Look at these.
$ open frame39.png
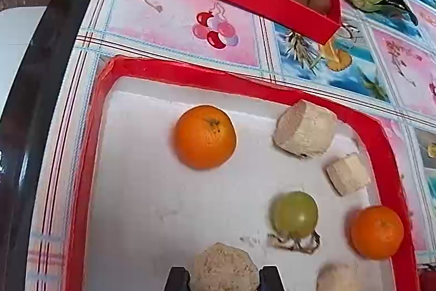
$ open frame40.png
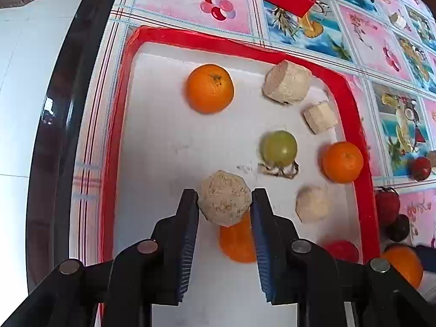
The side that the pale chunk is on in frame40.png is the right.
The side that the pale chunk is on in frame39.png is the right.
